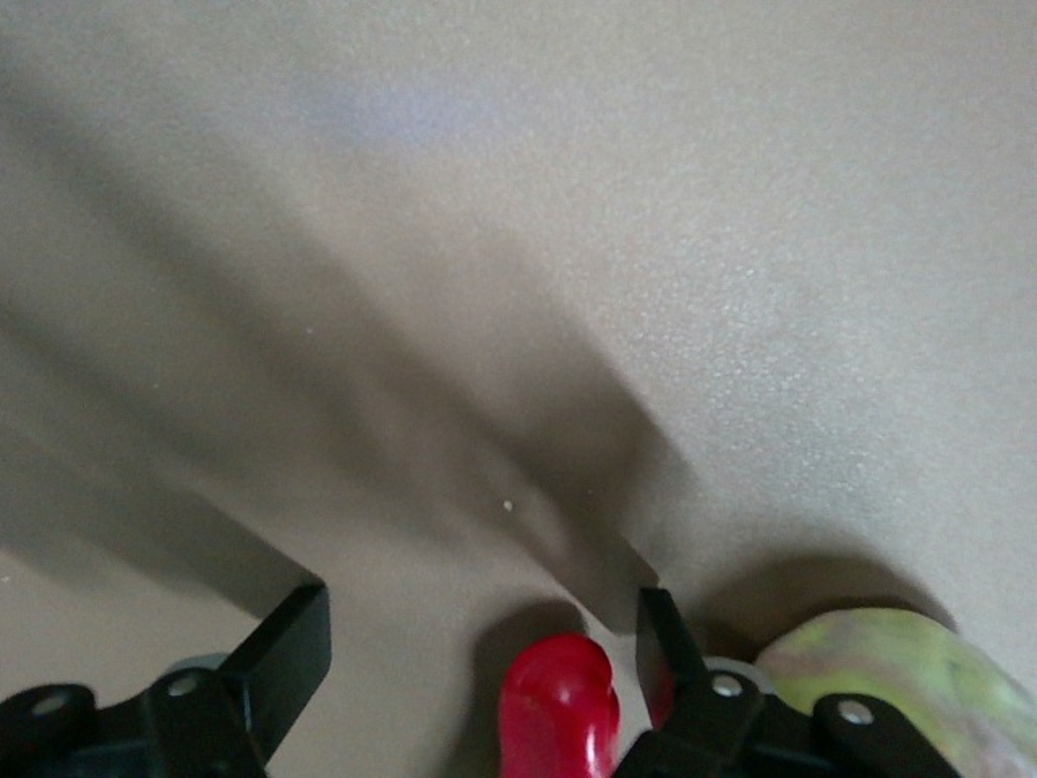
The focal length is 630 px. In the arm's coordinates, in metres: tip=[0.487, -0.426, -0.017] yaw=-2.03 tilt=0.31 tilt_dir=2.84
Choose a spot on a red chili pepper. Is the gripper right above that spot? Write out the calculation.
Red chili pepper: pixel (561, 713)
Where the gripper would land: (484, 633)
Gap right in the image ~ 0.017 m
Gap up in the image ~ 0.004 m
Image right, in the arm's axes = (cos(yaw), sin(yaw)) = (cos(-2.03), sin(-2.03)) = (-0.443, -0.896)
Image up, in the arm's axes = (-sin(yaw), cos(yaw)) = (0.896, -0.443)
Move = gap right * image right + gap up * image up = 0.017 * (-0.443, -0.896) + 0.004 * (0.896, -0.443) = (-0.004, -0.017) m
Goal = tip + move = (0.487, -0.426) + (-0.004, -0.017) = (0.483, -0.443) m
Distance to move = sqrt((-0.004)**2 + (-0.017)**2) = 0.017 m
Lined up (within 0.02 m)? 0.017 < 0.02, so yes
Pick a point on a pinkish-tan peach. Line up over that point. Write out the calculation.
Pinkish-tan peach: pixel (908, 689)
Where the gripper would land: (484, 633)
Gap right in the image ~ 0.085 m
Gap up in the image ~ 0.018 m (measured in the arm's xy plane; from this camera angle, the point appears below the landing spot)
Image right, in the arm's axes = (cos(yaw), sin(yaw)) = (cos(-2.03), sin(-2.03)) = (-0.443, -0.896)
Image up, in the arm's axes = (-sin(yaw), cos(yaw)) = (0.896, -0.443)
Move = gap right * image right + gap up * image up = 0.085 * (-0.443, -0.896) + 0.018 * (0.896, -0.443) = (-0.022, -0.084) m
Goal = tip + move = (0.487, -0.426) + (-0.022, -0.084) = (0.465, -0.510) m
Distance to move = sqrt((-0.022)**2 + (-0.084)**2) = 0.087 m
Lined up before the move (within 0.02 m)? 0.087 >= 0.02, so no
